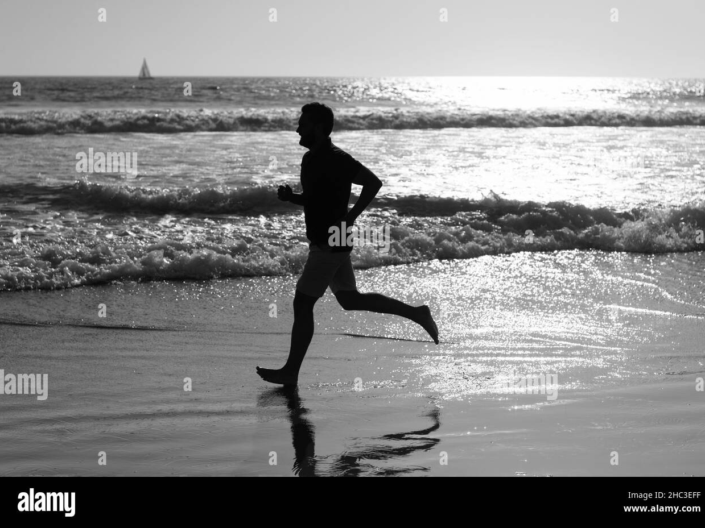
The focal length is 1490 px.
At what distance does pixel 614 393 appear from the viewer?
9571mm

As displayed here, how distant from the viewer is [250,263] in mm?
17458

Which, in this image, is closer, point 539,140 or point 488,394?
point 488,394

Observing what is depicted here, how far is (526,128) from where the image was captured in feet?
191

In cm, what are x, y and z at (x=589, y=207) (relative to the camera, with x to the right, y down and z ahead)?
(372, -89, 2348)

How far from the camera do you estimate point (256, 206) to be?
23413 millimetres

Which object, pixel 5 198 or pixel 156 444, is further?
pixel 5 198

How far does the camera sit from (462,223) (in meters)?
21.9

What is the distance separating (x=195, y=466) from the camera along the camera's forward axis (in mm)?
7316

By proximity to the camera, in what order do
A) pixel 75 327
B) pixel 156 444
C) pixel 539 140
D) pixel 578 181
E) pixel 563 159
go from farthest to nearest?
pixel 539 140, pixel 563 159, pixel 578 181, pixel 75 327, pixel 156 444

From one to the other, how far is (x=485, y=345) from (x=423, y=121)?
4526 centimetres

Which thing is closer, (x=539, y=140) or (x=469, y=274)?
(x=469, y=274)

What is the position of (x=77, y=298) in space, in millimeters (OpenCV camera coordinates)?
(-2758, 342, 14973)

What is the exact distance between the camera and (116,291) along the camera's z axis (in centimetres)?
1560

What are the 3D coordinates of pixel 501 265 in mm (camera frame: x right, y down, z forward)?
(1832, 14, 18352)

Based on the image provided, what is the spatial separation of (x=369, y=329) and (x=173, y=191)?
11634 mm

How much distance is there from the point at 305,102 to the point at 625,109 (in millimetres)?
16375

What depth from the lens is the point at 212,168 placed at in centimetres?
3033

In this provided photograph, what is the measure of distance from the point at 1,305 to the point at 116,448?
681 cm

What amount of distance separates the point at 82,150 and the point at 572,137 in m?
20.4

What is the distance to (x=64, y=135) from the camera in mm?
43412

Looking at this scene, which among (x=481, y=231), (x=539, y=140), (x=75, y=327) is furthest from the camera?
(x=539, y=140)

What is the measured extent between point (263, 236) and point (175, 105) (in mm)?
49800
